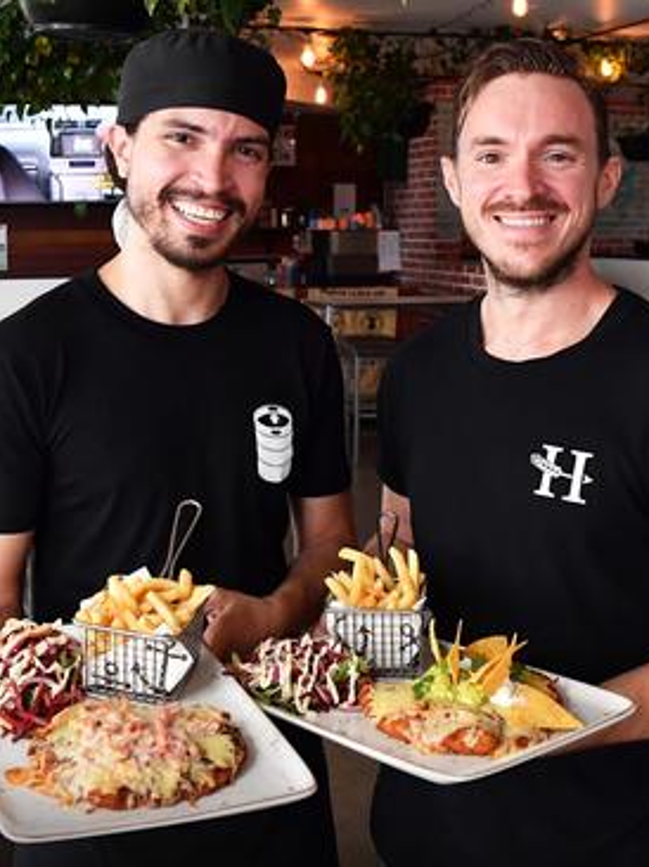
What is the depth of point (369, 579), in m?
1.699
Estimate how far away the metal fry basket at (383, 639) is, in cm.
168.2
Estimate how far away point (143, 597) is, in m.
1.637
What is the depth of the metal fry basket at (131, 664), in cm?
163.7
